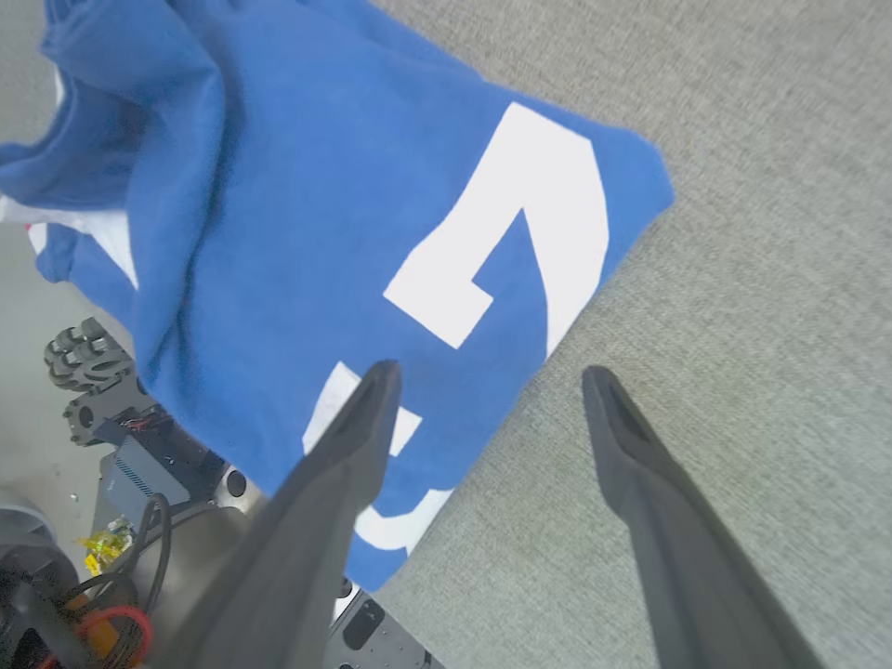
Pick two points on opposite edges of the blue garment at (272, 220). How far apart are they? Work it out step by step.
Actual size ~ 15.2 cm
Edge pixels: (147, 388), (412, 33)
Size in pixels = sqrt((412 - 147)**2 + (388 - 33)**2) = 443 px
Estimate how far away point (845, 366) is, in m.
0.118
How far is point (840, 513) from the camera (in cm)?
12.2
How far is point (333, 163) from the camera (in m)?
0.139
